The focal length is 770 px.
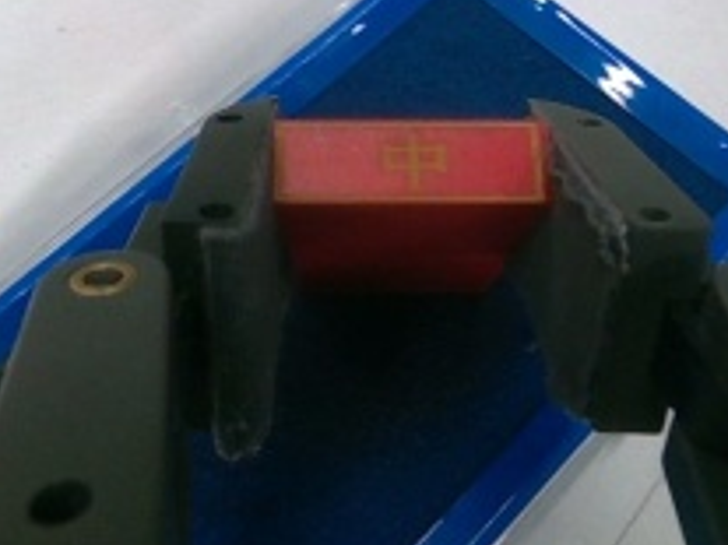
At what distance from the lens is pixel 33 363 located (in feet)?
0.20

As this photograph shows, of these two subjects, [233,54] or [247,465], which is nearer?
[247,465]

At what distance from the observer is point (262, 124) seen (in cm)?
8.6

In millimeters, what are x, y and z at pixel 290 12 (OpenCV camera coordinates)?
(-16, -57, 163)

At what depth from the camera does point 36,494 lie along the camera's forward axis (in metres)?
0.05

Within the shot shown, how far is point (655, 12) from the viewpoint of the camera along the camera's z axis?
0.16 meters

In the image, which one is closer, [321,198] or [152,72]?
[321,198]

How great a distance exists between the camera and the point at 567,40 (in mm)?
142

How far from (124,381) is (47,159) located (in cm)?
10.6

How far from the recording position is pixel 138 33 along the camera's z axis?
16.2 centimetres

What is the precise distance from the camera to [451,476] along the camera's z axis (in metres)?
0.12

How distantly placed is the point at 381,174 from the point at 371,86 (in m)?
0.07

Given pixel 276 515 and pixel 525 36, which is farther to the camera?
pixel 525 36

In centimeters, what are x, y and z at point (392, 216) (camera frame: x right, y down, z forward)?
(0.3, -0.6, 8.4)

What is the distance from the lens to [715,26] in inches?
6.33

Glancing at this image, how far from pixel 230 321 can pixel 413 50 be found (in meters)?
0.09

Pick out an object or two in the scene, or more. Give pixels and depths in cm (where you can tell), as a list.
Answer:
- open clear case (659, 131)
- red block (409, 195): 8.1 cm

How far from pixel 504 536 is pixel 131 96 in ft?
0.36
